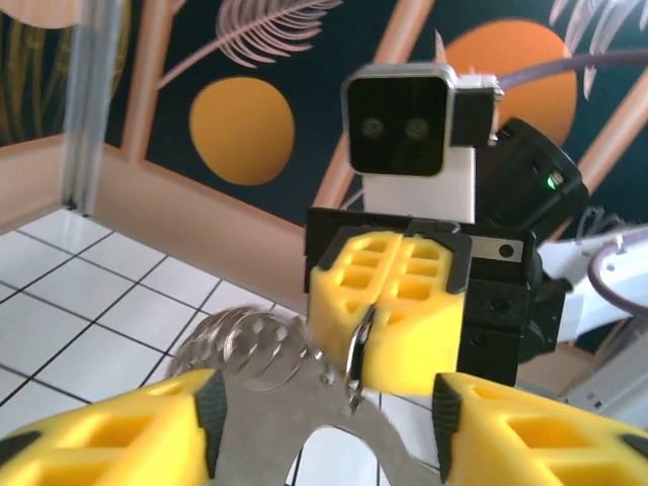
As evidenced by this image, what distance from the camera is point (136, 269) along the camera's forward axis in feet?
2.03

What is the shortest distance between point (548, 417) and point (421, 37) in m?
0.60

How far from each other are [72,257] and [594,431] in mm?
667

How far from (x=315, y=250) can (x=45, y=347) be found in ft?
1.39

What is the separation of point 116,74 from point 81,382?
19.16 inches

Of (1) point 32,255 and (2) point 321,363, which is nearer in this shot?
(2) point 321,363

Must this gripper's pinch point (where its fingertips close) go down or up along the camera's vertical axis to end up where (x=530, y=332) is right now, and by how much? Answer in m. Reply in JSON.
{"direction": "down", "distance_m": 0.022}

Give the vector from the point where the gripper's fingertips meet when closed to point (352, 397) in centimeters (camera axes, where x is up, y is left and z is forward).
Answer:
(-0.8, -0.7, 1.8)

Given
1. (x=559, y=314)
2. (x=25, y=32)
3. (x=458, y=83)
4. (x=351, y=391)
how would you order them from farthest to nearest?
(x=25, y=32) → (x=559, y=314) → (x=458, y=83) → (x=351, y=391)

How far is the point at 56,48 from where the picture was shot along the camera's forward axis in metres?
0.57

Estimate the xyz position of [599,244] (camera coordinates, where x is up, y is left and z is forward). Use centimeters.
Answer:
(0.1, -21.1, 30.1)

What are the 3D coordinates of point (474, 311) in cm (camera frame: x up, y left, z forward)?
(-2.9, -6.6, 17.4)

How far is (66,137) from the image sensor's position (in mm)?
669

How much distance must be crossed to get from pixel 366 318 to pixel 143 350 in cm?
46.7

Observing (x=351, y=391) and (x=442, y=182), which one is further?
(x=442, y=182)

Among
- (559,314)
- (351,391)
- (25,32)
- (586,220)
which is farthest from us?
(586,220)

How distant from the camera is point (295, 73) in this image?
0.61 metres

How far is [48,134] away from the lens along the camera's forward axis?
62.8 centimetres

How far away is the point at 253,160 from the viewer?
2.235 feet

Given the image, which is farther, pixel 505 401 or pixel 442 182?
pixel 442 182

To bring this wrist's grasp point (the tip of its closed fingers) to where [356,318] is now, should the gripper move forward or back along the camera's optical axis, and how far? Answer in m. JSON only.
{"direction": "forward", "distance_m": 0.021}

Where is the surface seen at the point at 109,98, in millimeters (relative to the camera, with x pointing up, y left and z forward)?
(246, 356, 666)

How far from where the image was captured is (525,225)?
23.5 centimetres

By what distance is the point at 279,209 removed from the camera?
2.336 feet

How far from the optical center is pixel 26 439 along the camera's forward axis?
2.45 inches

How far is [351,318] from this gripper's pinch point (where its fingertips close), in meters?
0.03

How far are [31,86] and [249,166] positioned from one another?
32.5 centimetres
